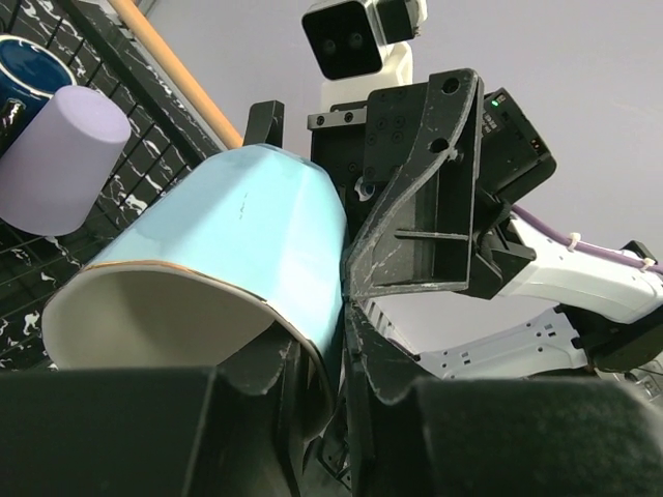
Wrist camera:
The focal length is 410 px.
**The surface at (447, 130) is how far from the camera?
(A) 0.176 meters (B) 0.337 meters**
A

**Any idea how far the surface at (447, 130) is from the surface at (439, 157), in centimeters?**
1.4 centimeters

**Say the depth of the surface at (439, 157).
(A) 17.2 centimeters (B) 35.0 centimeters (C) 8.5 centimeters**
A

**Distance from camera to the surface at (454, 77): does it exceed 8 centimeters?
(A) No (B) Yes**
B

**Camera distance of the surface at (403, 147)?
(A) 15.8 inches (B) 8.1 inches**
B

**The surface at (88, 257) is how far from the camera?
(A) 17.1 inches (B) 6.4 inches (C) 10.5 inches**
A

